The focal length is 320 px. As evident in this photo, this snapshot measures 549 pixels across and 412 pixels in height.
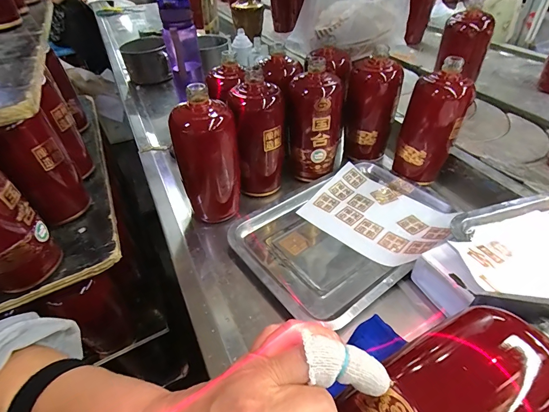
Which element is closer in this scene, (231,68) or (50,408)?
(50,408)

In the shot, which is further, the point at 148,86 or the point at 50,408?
the point at 148,86

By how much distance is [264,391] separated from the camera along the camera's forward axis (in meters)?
0.171

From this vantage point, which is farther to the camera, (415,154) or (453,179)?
(453,179)

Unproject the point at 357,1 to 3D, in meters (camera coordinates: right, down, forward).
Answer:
(0.131, -0.321, 0.510)

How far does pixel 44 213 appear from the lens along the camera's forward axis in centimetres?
44.0

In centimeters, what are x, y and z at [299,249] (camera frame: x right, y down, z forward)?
(3.4, 6.0, 44.3)

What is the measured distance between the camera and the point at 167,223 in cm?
51.1

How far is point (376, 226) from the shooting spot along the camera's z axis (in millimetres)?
473

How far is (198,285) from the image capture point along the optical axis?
398 mm

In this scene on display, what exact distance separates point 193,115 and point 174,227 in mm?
197

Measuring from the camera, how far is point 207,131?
0.398 meters

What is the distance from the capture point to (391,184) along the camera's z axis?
53.6cm

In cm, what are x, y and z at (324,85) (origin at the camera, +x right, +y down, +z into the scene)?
(7.2, -17.4, 47.0)

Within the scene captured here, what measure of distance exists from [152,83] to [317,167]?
0.581 m

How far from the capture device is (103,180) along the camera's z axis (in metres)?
0.535

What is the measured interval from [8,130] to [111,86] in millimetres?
1335

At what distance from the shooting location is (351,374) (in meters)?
0.187

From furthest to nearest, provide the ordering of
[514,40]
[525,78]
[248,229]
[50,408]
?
[514,40] > [525,78] > [248,229] > [50,408]

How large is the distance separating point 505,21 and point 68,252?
1.220 metres

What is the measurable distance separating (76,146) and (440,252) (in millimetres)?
612

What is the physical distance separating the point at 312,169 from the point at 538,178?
13.75 inches

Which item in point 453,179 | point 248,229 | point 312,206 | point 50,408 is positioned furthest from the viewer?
point 453,179
